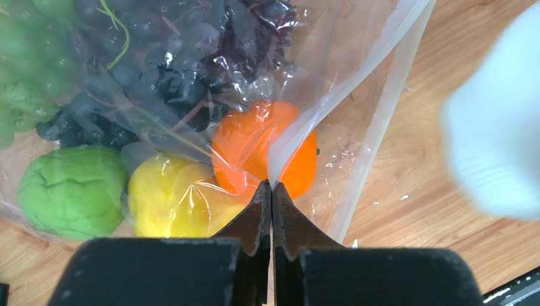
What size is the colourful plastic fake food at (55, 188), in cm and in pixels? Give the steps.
Real size ≈ 6.4 cm
Endpoints: (19, 185), (120, 196)
Size in pixels = √((120 − 19)² + (196 − 185)²) = 102 px
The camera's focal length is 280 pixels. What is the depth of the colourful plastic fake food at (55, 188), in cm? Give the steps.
Depth = focal length × real size / size in pixels = 280 × 6.4 / 102 = 17.6 cm
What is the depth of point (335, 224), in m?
0.249
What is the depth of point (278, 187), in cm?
13.1
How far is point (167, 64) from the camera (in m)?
0.165
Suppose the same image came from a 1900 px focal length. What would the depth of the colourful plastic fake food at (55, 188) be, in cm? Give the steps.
Depth = focal length × real size / size in pixels = 1900 × 6.4 / 102 = 119.2 cm
